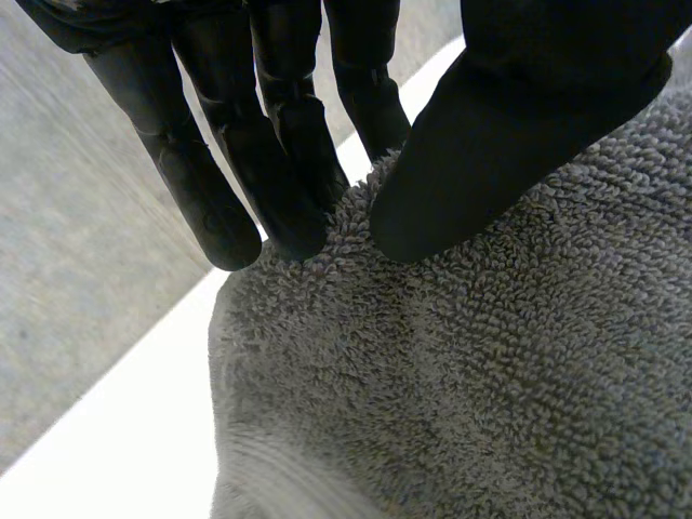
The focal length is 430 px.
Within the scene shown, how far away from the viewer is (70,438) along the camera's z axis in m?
0.444

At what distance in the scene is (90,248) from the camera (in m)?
0.520

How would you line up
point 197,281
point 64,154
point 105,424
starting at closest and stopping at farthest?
point 105,424, point 64,154, point 197,281

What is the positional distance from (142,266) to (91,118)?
0.626 ft

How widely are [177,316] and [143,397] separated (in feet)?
0.460

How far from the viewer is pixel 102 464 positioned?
0.359m

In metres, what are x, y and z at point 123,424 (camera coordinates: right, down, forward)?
(-0.210, 0.152, 0.395)

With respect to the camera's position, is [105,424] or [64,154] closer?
[105,424]

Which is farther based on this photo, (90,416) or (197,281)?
(197,281)

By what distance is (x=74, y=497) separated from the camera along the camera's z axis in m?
0.341

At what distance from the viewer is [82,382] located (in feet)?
1.713

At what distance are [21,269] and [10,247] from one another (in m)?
0.028

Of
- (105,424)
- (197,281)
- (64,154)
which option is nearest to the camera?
(105,424)

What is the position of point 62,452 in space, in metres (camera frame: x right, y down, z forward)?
(-0.290, 0.193, 0.428)

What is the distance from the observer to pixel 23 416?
0.491 metres

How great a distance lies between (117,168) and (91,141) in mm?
41

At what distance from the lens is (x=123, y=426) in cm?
39.1

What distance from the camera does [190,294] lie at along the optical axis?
57.5cm

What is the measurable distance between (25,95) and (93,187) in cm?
11.7

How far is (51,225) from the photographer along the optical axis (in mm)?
496

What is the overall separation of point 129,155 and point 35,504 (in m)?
0.389

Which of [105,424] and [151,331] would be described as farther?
[151,331]

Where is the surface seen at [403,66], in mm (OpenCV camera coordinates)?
(106, -369, 792)
